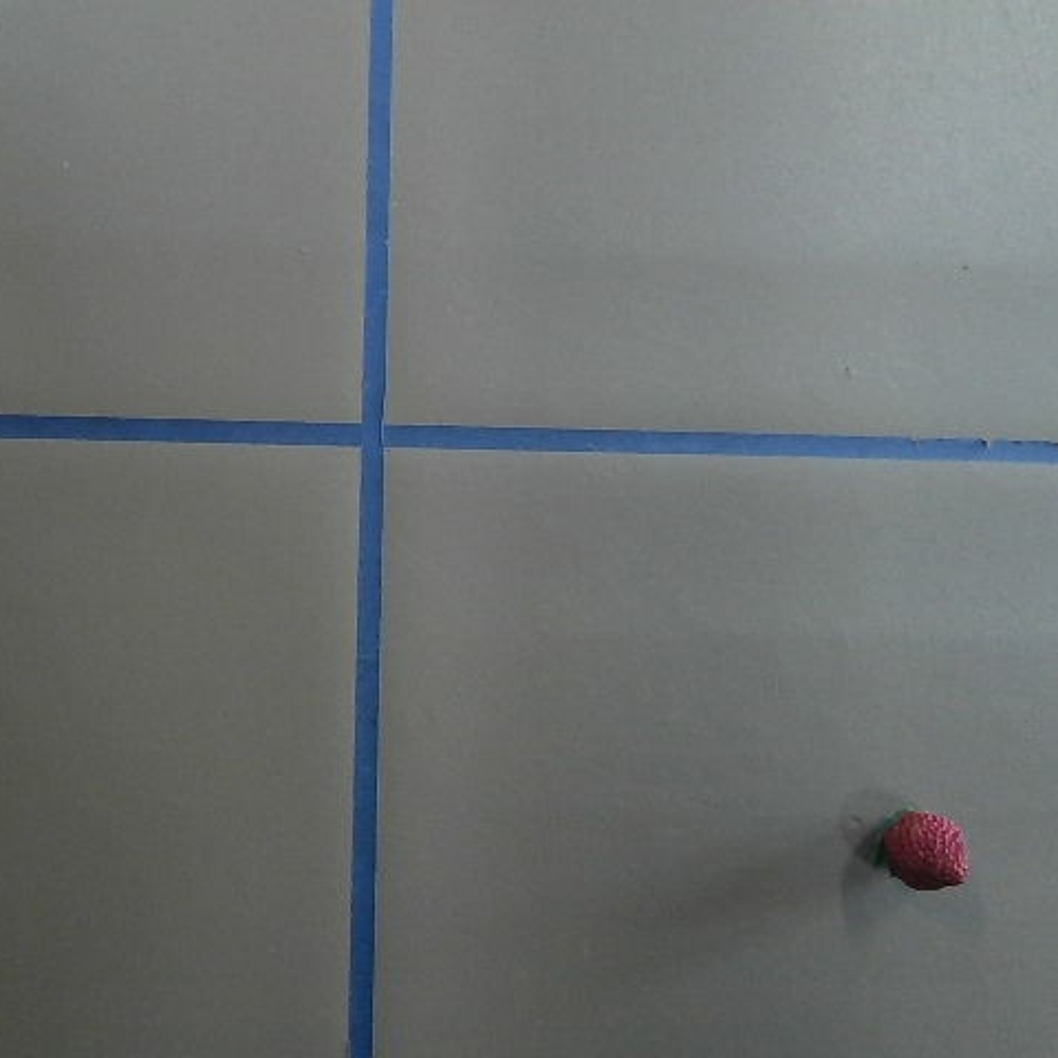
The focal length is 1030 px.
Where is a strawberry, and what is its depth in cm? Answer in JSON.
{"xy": [924, 847], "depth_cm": 40.4}
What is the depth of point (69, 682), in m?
0.42
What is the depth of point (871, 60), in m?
0.46
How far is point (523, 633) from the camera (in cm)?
43.2
